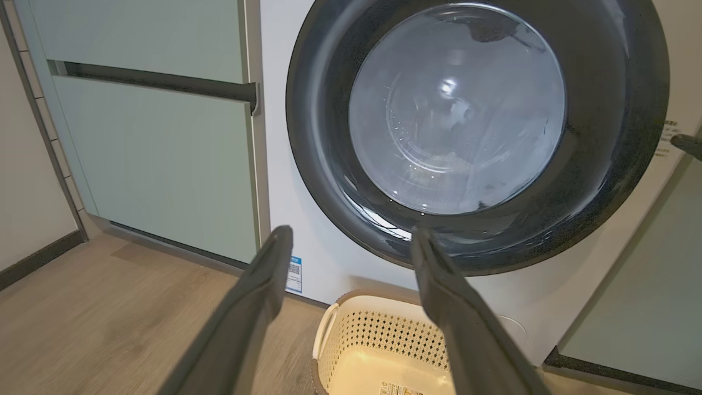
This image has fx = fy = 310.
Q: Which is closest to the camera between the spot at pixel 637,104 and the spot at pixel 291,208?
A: The spot at pixel 637,104.
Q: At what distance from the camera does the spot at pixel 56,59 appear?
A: 63.6 centimeters.
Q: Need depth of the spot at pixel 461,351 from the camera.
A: 6.3 centimeters.
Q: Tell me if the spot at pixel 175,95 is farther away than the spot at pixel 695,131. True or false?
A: True.
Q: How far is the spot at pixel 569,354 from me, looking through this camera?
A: 56.8 centimeters.
